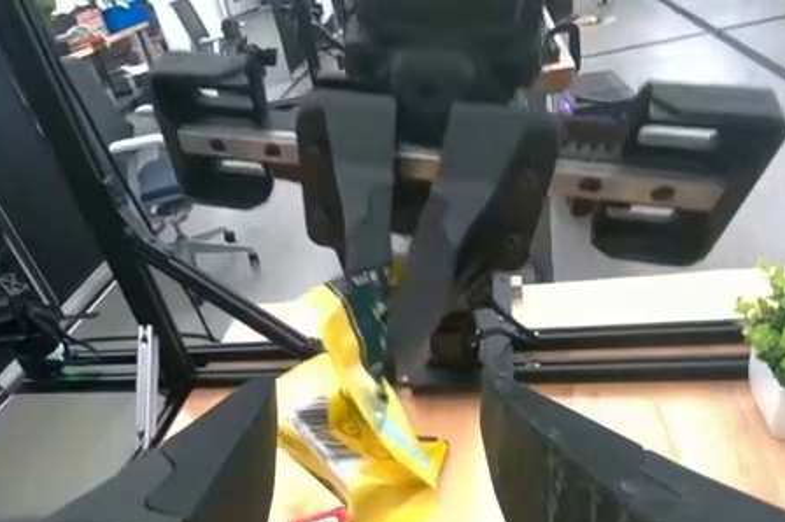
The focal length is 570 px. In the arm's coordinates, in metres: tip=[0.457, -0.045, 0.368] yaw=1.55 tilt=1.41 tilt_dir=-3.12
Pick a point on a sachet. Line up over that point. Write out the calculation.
Sachet: at (361, 412)
Where the gripper would land: (382, 477)
Gap right in the image ≈ -0.002 m
Gap up in the image ≈ 0.005 m
Image right, in the arm's axes = (cos(yaw), sin(yaw)) = (cos(1.55), sin(1.55)) = (0.021, 1.000)
Image up, in the arm's axes = (-sin(yaw), cos(yaw)) = (-1.000, 0.021)
Move = gap right × image right + gap up × image up = -0.002 × (0.021, 1.000) + 0.005 × (-1.000, 0.021) = (-0.005, -0.002) m
New position = tip + move = (0.457, -0.045) + (-0.005, -0.002) = (0.452, -0.047) m
Distance to move = √((-0.005)² + (-0.002)²) = 0.005 m
Lined up already (within 0.02 m)? 0.005 < 0.02, so yes
